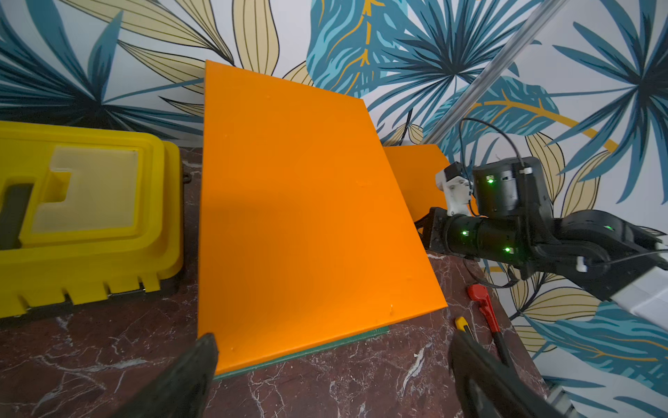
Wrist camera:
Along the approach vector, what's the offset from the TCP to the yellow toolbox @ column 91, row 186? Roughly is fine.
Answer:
Ignoring sideways offset, the yellow toolbox @ column 91, row 186 is ahead of the fingertips along the approach axis by 0.16 meters.
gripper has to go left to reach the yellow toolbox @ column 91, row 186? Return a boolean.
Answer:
true
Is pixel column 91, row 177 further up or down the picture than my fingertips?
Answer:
In the picture, pixel column 91, row 177 appears further up.
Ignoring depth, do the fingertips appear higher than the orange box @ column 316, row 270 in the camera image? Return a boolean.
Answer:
False.
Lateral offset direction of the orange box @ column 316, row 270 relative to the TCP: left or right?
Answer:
The side of the gripper that the orange box @ column 316, row 270 is on is the left.
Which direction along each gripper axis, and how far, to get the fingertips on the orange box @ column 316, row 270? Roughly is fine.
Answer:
In the end effector's own frame, reaching the orange box @ column 316, row 270 takes a move of 0.02 meters left, 0.07 meters down and 0.11 meters forward.
